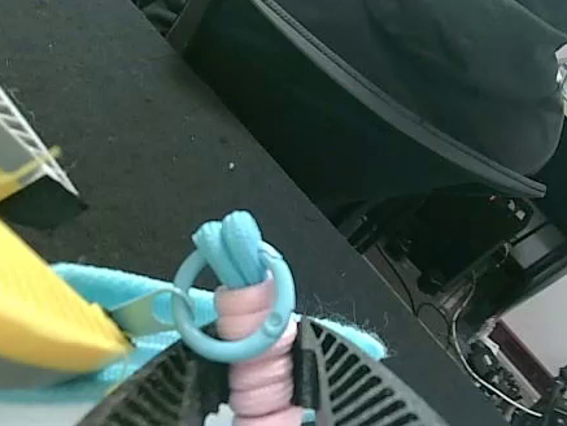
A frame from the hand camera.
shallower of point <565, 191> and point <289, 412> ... Point <289, 412>
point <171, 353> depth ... 11.6 cm
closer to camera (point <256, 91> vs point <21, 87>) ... Point <21, 87>
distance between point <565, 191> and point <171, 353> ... 205.8 cm
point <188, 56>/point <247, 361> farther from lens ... Point <188, 56>
